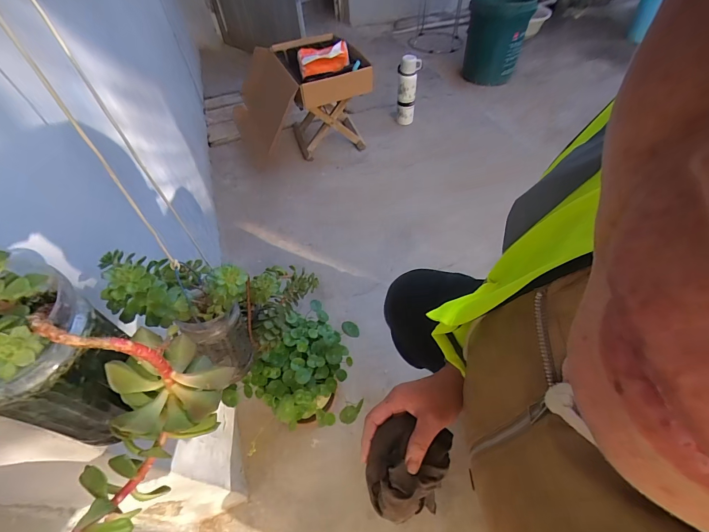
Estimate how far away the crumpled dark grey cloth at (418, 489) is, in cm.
38.3
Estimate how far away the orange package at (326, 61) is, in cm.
125.0
